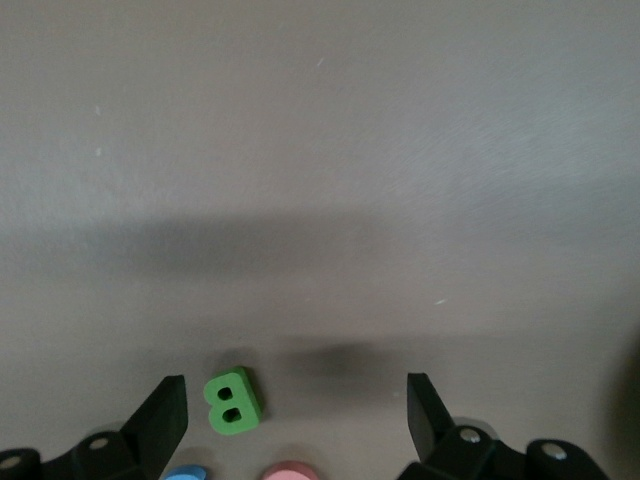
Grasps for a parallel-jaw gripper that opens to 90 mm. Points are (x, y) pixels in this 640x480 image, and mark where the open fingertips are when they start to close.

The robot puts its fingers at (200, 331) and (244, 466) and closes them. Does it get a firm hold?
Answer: Yes

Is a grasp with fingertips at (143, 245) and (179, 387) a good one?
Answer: No

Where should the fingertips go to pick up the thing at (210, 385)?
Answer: [[190, 412], [273, 384]]

